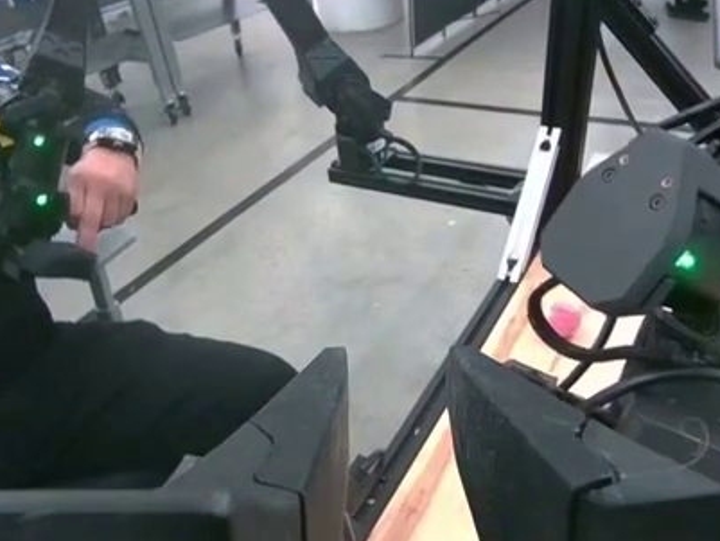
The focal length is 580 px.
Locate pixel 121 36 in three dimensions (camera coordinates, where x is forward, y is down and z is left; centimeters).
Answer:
(339.5, -139.0, 142.4)

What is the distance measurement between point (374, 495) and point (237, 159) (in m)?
2.683

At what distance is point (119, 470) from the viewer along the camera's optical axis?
770 mm

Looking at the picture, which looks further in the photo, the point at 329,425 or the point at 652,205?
the point at 652,205

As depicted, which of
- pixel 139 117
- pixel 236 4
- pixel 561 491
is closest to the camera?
pixel 561 491

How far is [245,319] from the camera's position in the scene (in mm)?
1867

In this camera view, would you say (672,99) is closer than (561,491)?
No

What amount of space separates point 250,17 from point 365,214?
9.275ft

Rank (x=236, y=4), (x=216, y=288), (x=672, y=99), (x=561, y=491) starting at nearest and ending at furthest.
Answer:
(x=561, y=491) < (x=672, y=99) < (x=216, y=288) < (x=236, y=4)

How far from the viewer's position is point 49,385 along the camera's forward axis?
741mm

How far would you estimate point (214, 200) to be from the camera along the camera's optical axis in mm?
2561

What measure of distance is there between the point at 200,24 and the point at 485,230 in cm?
268.8

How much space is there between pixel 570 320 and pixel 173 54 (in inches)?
133.42

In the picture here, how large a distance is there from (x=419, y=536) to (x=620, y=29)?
425mm

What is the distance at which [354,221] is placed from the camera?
229.0 centimetres

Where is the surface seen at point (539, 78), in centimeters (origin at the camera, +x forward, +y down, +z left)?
(333.1, -109.5, -101.9)

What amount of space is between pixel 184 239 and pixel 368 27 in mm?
2771

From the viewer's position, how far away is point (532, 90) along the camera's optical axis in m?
3.186

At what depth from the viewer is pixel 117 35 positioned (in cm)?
340.3

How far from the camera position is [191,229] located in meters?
2.374

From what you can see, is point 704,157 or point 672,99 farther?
point 672,99

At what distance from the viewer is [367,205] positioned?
2385mm

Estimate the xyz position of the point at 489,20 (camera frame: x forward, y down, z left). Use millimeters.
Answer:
(4431, -1899, -979)
